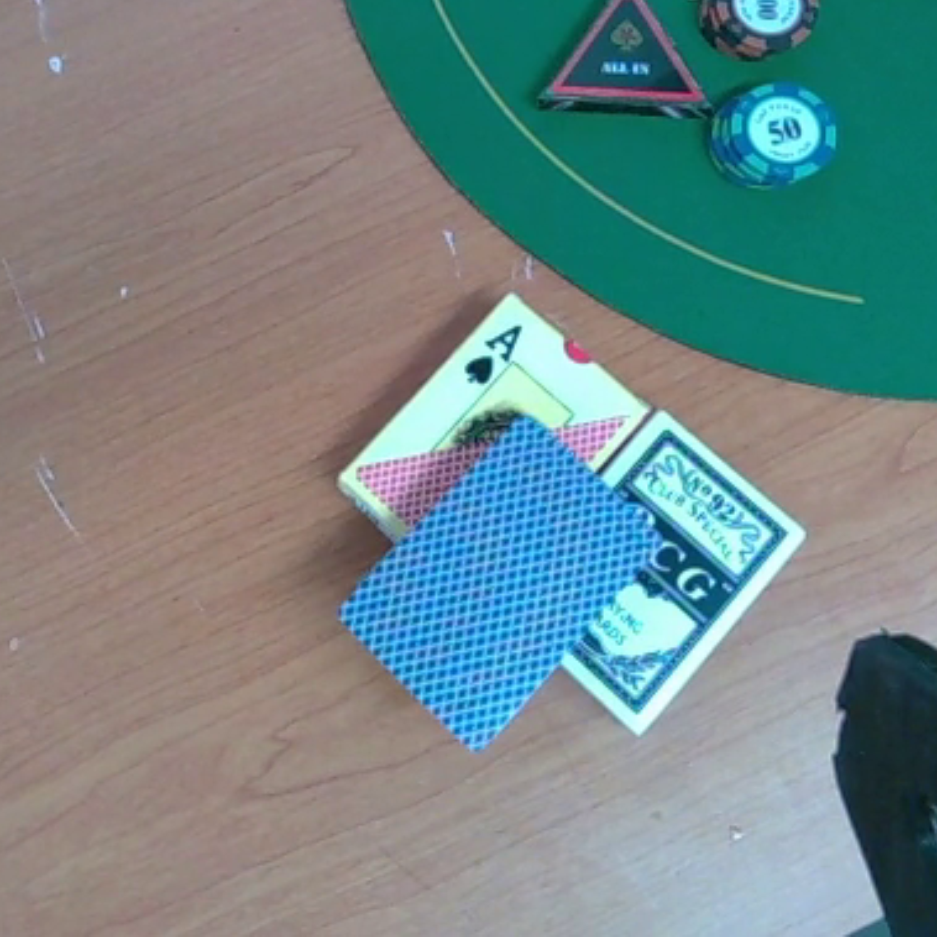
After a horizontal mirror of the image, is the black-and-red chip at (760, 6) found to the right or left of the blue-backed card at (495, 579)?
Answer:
left
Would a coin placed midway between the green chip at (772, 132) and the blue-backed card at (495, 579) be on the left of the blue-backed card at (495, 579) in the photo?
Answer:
no
